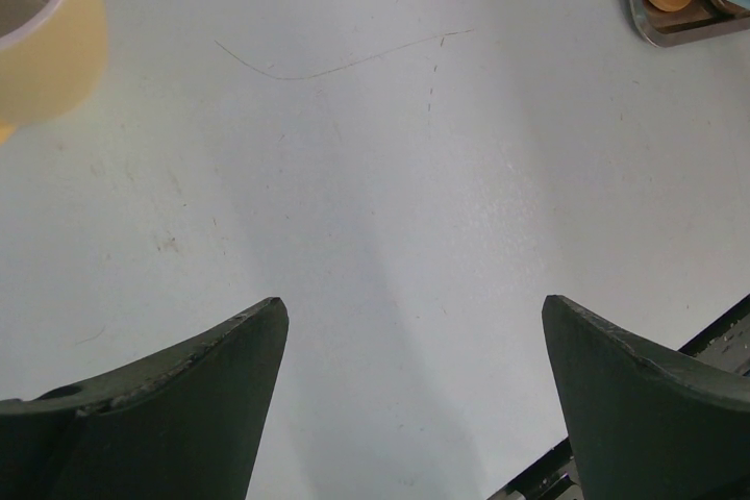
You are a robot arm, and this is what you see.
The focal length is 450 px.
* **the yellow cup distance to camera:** 13.6 centimeters
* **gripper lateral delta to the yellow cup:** 11.4 centimeters to the left
